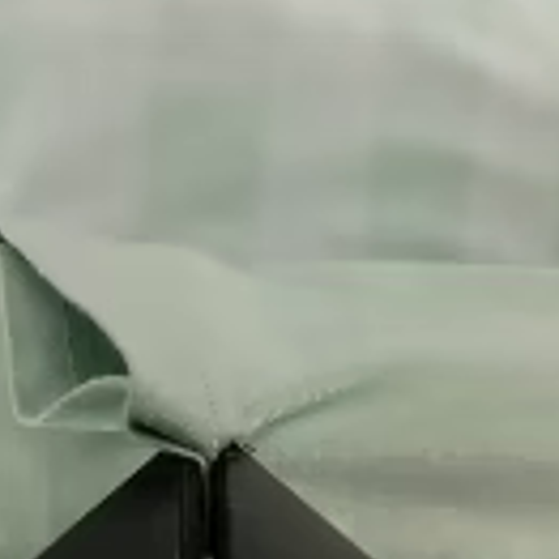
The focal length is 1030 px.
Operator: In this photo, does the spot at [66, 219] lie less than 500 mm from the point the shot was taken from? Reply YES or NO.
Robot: YES
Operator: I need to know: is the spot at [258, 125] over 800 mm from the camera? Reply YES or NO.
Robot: NO
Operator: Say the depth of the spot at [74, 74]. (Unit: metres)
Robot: 0.296 m
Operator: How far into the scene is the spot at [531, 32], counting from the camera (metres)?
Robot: 0.373 m
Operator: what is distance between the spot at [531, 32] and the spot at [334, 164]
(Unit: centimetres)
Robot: 9.6 cm
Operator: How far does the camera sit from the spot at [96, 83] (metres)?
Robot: 0.298 m
